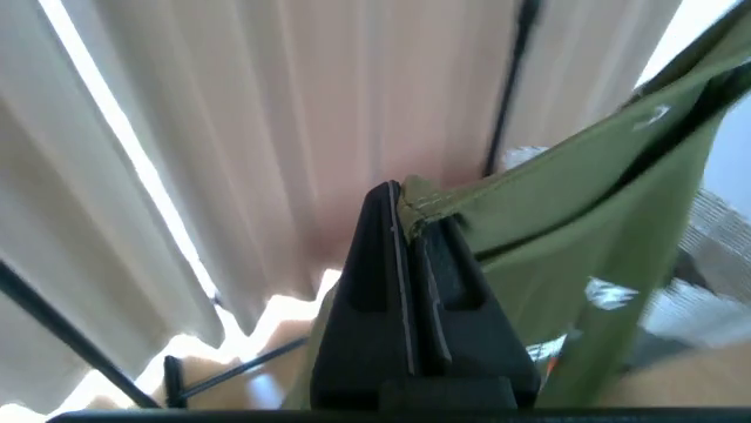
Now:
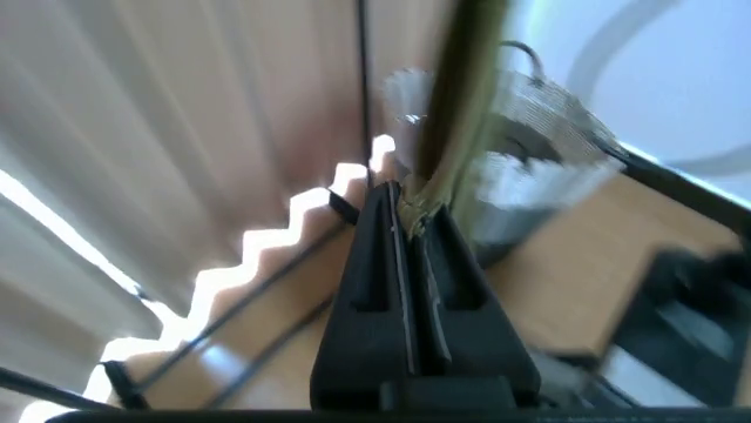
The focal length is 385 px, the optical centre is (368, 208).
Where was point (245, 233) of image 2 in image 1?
[327, 270]
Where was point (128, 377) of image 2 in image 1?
[180, 378]
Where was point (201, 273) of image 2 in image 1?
[274, 296]
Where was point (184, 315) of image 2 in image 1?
[247, 333]
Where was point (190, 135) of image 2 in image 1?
[308, 162]
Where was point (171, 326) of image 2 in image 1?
[232, 339]
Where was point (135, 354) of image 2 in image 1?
[193, 356]
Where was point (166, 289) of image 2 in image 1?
[239, 302]
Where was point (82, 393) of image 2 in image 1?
[135, 379]
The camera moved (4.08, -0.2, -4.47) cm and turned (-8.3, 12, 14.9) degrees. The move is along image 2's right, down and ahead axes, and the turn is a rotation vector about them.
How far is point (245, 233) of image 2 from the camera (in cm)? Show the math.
Same point in image 1: (327, 270)
Lens distortion: small
Corrected for the turn = (327, 270) rotated by (8.3, -12, -14.9) degrees = (255, 235)
Shift in x = 255 - 245 = 10 px
Pixels from centre = 255 - 368 = -113 px
Depth = (focal length * move right - pixels from centre * move ahead) / shift = (385 * 4.08 - (-113) * (-4.47)) / 10 = (1570.8 - 505.11) / 10 = 1065.69 / 10 = 106.6 cm
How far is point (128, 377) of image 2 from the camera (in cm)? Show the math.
Same point in image 1: (180, 378)
Lens distortion: small
Corrected for the turn = (180, 378) rotated by (8.3, -12, -14.9) degrees = (134, 386)
Shift in y = 386 - 377 = 9 px, too small to triangulate
Estimated depth ≈ 95.1 cm
